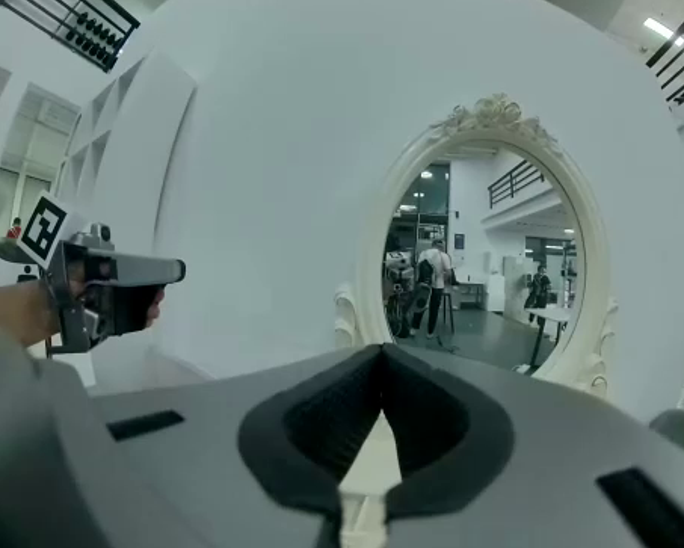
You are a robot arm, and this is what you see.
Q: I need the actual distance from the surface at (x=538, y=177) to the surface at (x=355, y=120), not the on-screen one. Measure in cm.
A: 46.9
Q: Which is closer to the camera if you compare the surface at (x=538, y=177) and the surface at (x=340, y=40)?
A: surface at (x=538, y=177)
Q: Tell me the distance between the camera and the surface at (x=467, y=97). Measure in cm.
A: 40.6
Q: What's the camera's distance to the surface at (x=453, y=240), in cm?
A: 45.2
